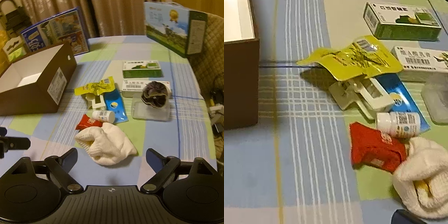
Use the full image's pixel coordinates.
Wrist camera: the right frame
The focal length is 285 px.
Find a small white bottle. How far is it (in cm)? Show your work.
Location: (399, 123)
Edge pixels: (398, 111), (398, 137)
Size in the image = 137 − 111 = 26 px
True size ≈ 2.8 cm
Distance = focal length × true size / size in the image = 285 × 2.8 / 26 = 30.7 cm
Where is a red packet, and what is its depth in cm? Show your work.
Location: (373, 148)
Edge pixels: (375, 167), (379, 130)
Size in the image = √((379 − 375)² + (167 − 130)²) = 37 px
True size ≈ 3.8 cm
Distance = focal length × true size / size in the image = 285 × 3.8 / 37 = 29.3 cm
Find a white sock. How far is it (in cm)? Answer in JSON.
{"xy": [435, 186], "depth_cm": 23.6}
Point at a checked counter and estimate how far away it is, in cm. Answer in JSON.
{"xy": [229, 174], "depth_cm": 26.7}
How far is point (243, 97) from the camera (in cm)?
25.1
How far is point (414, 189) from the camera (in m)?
0.25
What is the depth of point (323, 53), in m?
0.33
